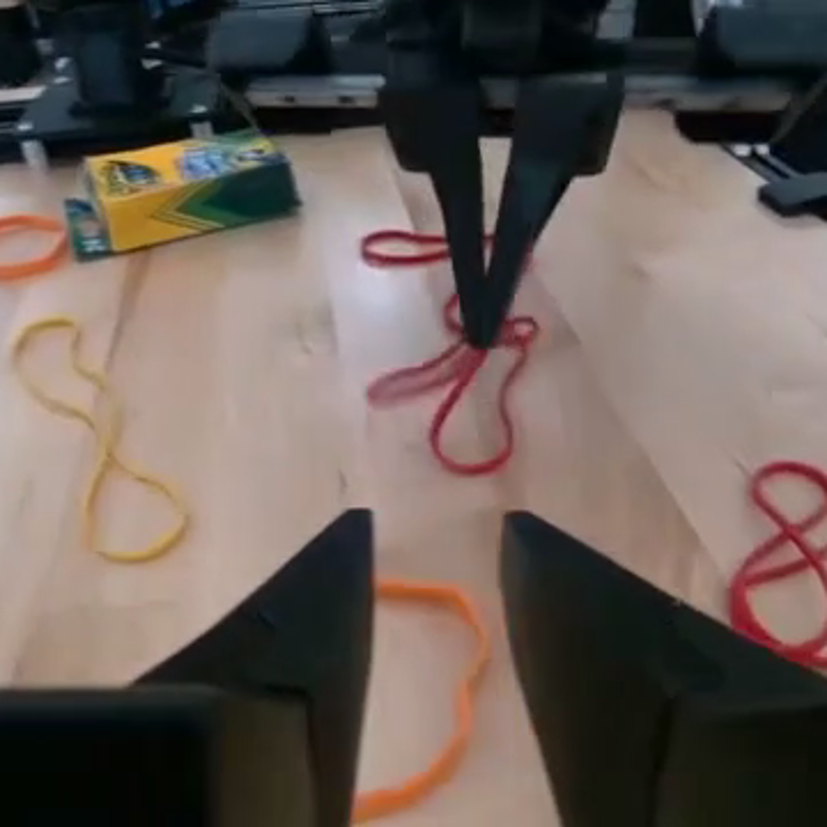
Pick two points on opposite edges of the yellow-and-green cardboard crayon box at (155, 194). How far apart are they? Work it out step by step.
Actual size ≈ 12.2 cm
Edges: (66, 212), (287, 168)
Apparent size = sqrt((287 - 66)^2 + (212 - 168)^2) = 225 px
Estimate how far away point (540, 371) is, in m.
0.274
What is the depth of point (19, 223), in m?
0.401
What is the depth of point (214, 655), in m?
0.065
